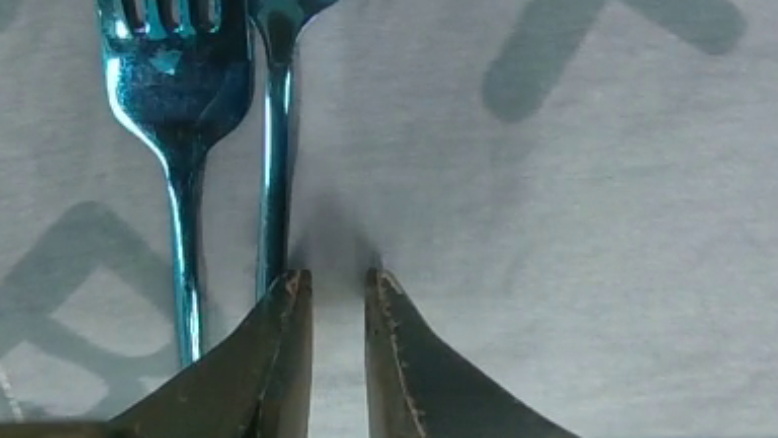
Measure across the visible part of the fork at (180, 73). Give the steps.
Physical size ≈ 2.4 cm
Opposite edges: (107, 84), (251, 64)
Apparent size = √((251 - 107)² + (84 - 64)²) = 145 px
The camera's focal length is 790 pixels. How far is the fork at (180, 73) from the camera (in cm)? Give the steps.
Depth = focal length × physical size / apparent size = 790 × 2.4 / 145 = 13.1 cm
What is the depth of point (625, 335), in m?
0.158
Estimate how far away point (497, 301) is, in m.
0.153
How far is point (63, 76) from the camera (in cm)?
12.7
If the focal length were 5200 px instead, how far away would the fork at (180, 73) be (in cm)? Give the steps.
Depth = focal length × physical size / apparent size = 5200 × 2.4 / 145 = 86.1 cm
